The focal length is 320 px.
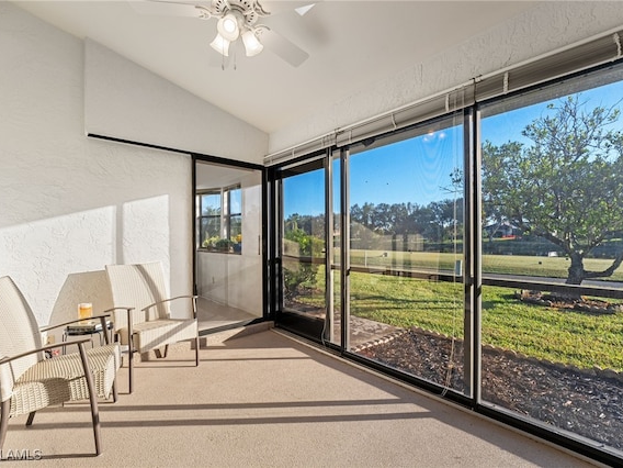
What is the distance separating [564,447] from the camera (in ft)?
5.93

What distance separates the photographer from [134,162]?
327 centimetres

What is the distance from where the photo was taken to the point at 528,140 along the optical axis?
2009mm

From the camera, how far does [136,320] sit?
9.78 feet

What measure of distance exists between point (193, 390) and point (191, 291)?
131cm

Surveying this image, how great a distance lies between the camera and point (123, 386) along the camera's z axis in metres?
2.65

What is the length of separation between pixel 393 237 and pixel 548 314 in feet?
4.04

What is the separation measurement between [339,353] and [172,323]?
64.2 inches

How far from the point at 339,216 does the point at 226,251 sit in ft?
6.11

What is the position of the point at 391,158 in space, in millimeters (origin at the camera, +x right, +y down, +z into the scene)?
(707, -666, 2810)

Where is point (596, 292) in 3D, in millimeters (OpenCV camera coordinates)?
(1579, 325, 1736)

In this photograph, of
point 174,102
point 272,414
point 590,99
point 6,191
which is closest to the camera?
point 590,99

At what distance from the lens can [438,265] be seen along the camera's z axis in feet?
8.00

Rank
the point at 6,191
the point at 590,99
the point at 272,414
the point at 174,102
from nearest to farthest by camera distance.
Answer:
the point at 590,99 < the point at 272,414 < the point at 6,191 < the point at 174,102

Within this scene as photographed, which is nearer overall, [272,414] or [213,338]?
[272,414]

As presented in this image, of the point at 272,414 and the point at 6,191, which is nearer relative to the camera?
the point at 272,414

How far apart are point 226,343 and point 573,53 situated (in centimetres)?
382

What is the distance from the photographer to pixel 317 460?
1757 millimetres

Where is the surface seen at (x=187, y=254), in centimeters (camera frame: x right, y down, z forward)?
(-140, 23, 362)

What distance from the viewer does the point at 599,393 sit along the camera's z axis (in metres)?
1.75

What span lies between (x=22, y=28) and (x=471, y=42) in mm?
3598

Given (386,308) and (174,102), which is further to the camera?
(174,102)

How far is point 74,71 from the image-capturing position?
2960 millimetres
